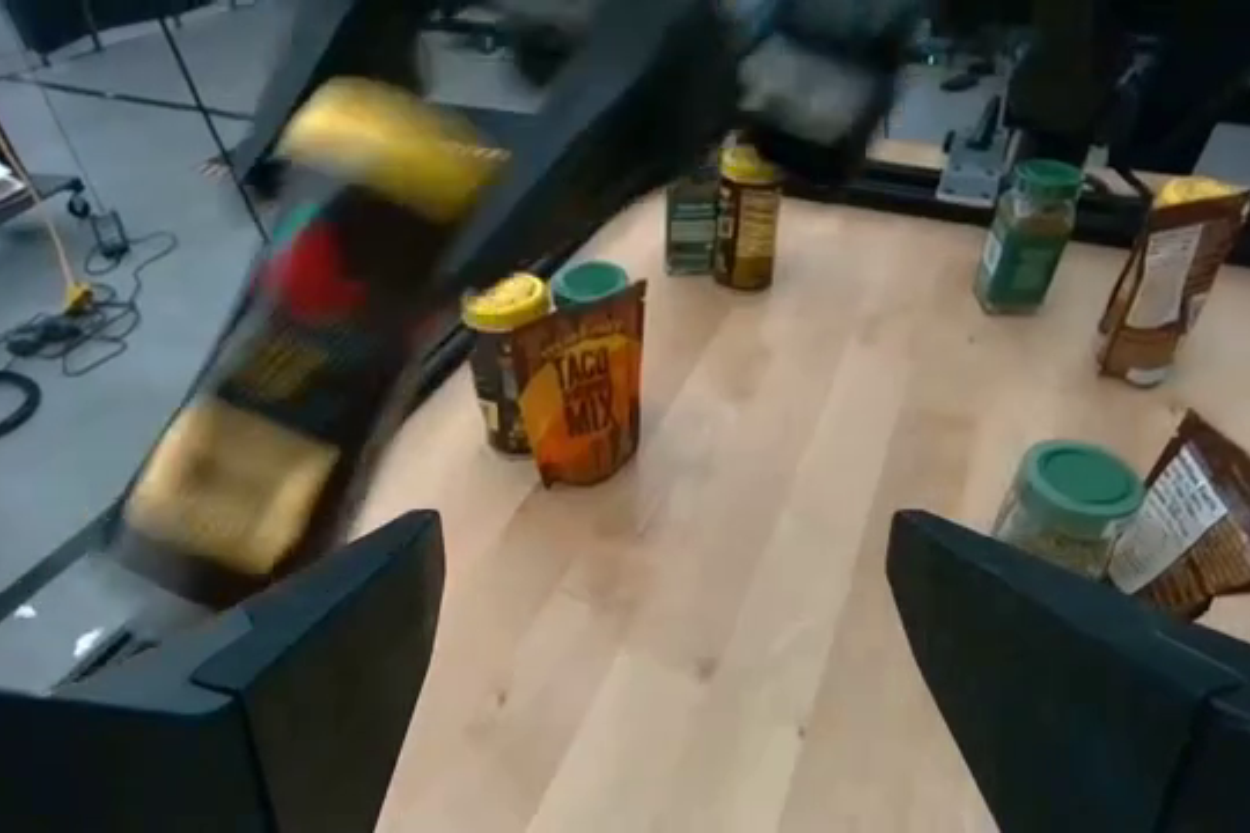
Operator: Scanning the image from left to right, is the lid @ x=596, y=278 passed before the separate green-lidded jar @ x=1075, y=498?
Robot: yes
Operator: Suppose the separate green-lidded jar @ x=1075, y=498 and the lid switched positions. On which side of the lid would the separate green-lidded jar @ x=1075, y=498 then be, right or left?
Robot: left
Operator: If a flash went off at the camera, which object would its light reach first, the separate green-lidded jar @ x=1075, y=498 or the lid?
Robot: the separate green-lidded jar
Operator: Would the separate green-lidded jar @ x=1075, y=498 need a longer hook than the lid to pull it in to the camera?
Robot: no
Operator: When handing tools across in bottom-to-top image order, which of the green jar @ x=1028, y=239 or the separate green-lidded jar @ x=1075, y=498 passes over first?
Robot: the separate green-lidded jar
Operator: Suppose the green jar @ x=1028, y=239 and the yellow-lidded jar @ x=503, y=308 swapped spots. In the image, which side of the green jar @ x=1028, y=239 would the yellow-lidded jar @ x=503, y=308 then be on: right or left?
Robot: right
